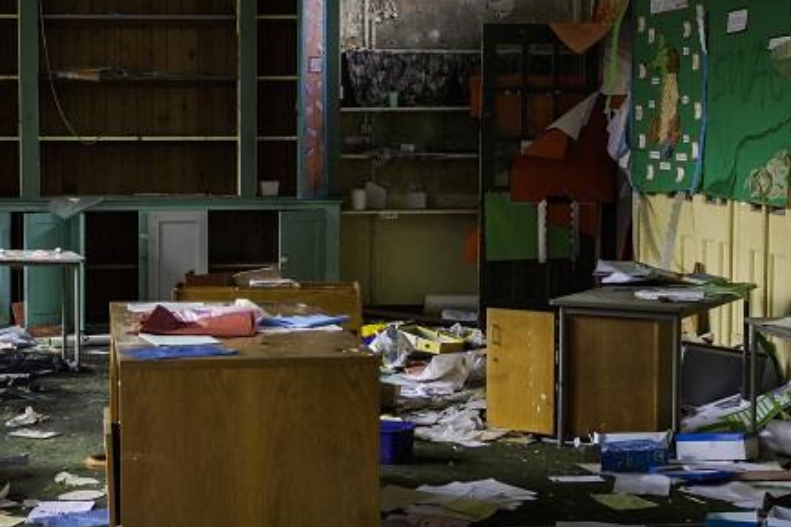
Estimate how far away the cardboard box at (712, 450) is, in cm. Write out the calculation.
Opposite edges: (674, 449), (758, 448)
Actual span ≈ 36.9 cm
Span in the image = sqrt((758 - 674)^2 + (449 - 448)^2) = 84 px
Focal length ≈ 1440 px
Distance from the camera = focal length * actual span / span in the image = 1440 * 36.9 / 84 = 632.6 cm
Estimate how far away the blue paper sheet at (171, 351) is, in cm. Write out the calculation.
Opposite edges: (121, 352), (237, 351)
Actual span ≈ 37.0 cm
Span in the image = sqrt((237 - 121)^2 + (352 - 351)^2) = 116 px
Distance from the camera = focal length * actual span / span in the image = 1440 * 37.0 / 116 = 459.3 cm
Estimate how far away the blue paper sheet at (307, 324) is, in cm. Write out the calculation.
Opposite edges: (259, 323), (345, 322)
Actual span ≈ 31.6 cm
Span in the image = sqrt((345 - 259)^2 + (323 - 322)^2) = 86 px
Distance from the camera = focal length * actual span / span in the image = 1440 * 31.6 / 86 = 529.1 cm
